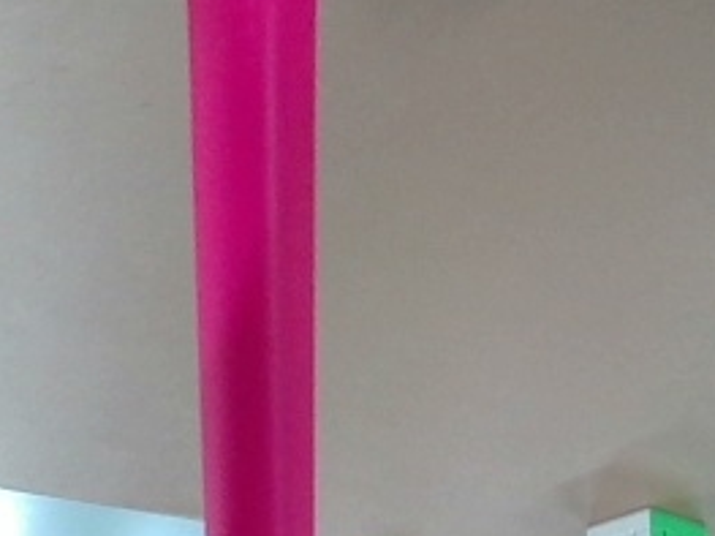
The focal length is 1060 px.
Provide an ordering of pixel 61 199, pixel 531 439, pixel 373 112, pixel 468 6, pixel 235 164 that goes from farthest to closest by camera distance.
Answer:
pixel 531 439 → pixel 61 199 → pixel 373 112 → pixel 468 6 → pixel 235 164

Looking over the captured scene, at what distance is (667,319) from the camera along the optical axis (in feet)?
1.606

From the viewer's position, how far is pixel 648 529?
69.3cm

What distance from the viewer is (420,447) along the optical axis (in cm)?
63.2

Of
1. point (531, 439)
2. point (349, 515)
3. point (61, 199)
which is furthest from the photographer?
point (349, 515)

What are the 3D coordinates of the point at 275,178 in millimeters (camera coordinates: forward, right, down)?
(114, -9, -10)

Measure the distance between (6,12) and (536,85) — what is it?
175 mm

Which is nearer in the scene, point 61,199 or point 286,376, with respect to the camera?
point 286,376

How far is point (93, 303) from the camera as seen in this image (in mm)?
496

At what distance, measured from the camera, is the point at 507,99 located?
36.5 cm

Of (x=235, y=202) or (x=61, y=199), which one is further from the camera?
(x=61, y=199)

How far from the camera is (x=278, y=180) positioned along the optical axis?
0.114 m

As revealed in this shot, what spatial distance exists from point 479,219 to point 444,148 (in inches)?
1.87

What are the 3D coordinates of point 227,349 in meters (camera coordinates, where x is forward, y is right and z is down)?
(0.121, -0.015, 0.009)

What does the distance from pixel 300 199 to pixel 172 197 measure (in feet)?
1.025

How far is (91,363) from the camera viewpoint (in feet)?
1.806

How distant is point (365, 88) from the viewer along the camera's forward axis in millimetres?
362

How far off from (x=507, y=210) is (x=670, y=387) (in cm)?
18.6

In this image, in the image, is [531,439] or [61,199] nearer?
[61,199]

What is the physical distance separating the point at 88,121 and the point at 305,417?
278 mm

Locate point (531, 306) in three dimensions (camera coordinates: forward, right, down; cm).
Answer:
(48.4, 7.9, 1.8)

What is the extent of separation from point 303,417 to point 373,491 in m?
0.583

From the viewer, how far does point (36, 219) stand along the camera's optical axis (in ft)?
1.432
